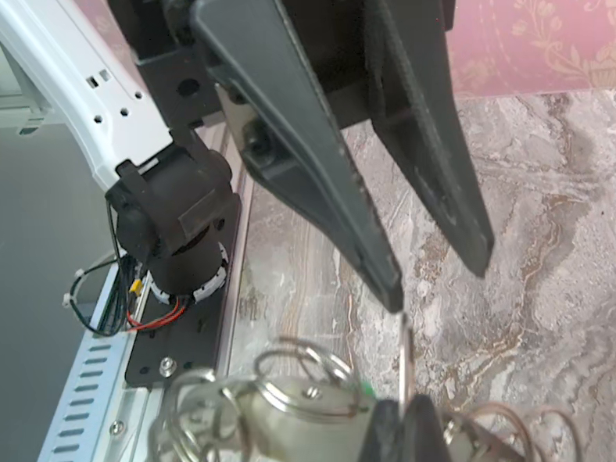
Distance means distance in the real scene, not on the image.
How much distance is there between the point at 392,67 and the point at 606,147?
1.851 ft

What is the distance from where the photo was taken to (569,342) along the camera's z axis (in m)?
0.448

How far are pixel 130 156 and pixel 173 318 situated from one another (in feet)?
0.505

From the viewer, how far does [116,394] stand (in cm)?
48.8

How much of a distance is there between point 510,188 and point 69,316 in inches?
17.74

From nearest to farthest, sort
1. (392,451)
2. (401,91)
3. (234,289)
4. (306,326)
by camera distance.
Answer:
(392,451)
(401,91)
(306,326)
(234,289)

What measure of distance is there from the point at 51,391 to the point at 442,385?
1.035ft

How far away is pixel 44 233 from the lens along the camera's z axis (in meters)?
0.615

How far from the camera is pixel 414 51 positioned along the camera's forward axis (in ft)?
0.413

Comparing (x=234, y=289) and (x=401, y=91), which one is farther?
(x=234, y=289)

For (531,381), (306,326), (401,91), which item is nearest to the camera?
(401,91)

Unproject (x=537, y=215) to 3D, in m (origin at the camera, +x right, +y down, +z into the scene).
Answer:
(0.247, -0.015, 0.540)

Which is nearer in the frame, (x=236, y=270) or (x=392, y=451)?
(x=392, y=451)

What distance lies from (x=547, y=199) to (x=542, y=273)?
0.318ft

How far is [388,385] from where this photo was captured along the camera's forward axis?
45.4 cm

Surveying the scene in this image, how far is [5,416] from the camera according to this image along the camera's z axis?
1.615 ft

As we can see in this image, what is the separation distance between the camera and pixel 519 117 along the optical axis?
2.105ft

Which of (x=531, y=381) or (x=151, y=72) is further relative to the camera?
(x=531, y=381)

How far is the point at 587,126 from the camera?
0.617 metres

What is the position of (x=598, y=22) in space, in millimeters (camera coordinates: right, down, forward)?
(414, -275, 660)

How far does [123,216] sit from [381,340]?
230 millimetres

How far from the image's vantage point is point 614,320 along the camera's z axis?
1.491ft

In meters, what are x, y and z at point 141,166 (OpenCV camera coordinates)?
(-0.124, -0.050, 0.434)
